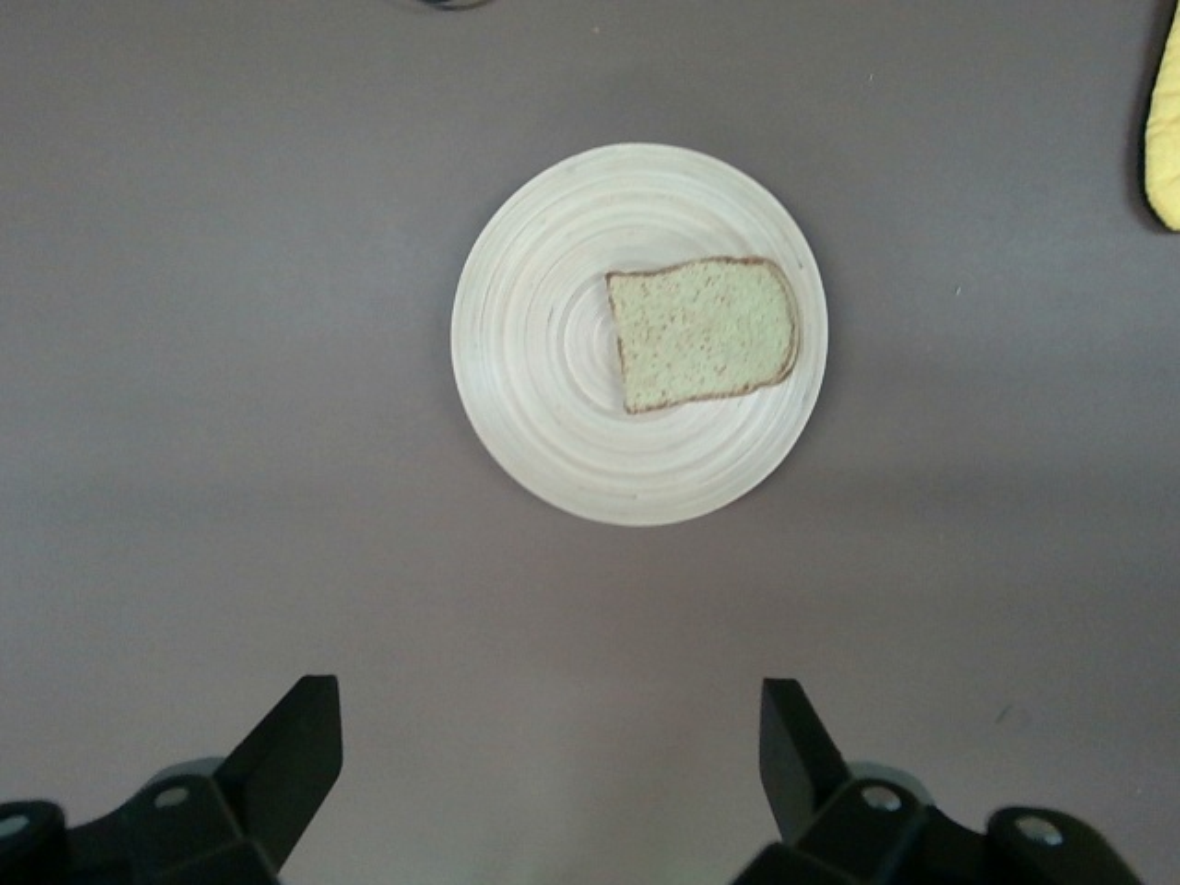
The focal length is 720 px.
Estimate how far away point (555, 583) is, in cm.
65.7
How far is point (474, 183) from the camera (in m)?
0.60
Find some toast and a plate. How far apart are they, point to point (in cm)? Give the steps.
Toast: at (701, 332), depth: about 56.8 cm
Plate: at (535, 369), depth: about 60.5 cm
Difference in the image plane: about 13.7 cm
Depth difference = 60.5 - 56.8 = 3.7 cm
Straight-line distance = sqrt(difference in the image plane^2 + depth difference^2) = sqrt(13.7^2 + 3.7^2) = 14.2 cm
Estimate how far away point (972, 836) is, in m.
0.10
